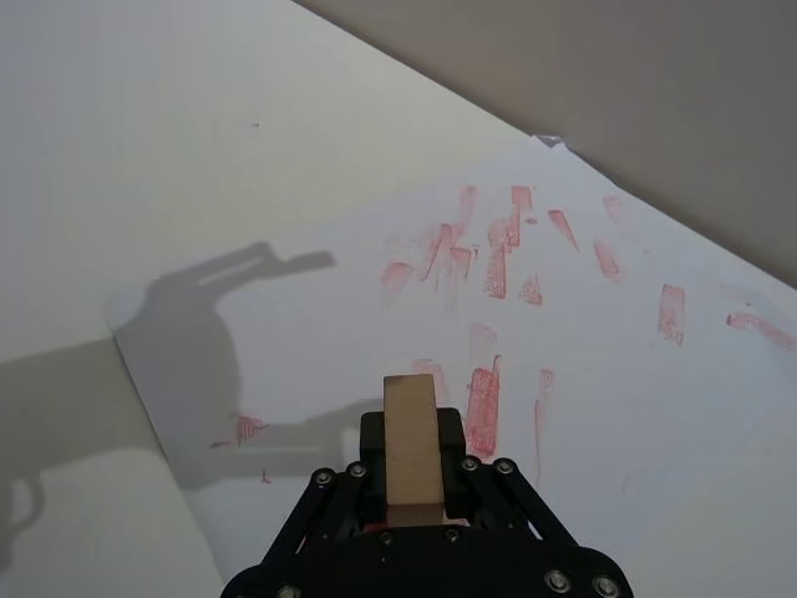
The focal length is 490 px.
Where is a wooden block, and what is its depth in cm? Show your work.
Position in the image: (411, 408)
Opposite edges: (386, 451), (439, 449)
Span in pixels = √((439 − 386)² + (451 − 449)²) = 53 px
Physical span ≈ 1.6 cm
Distance = focal length × physical span ÷ span in pixels = 490 × 1.6 ÷ 53 = 14.8 cm
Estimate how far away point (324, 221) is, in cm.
26.3
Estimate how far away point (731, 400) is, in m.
0.227
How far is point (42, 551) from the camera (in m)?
0.154
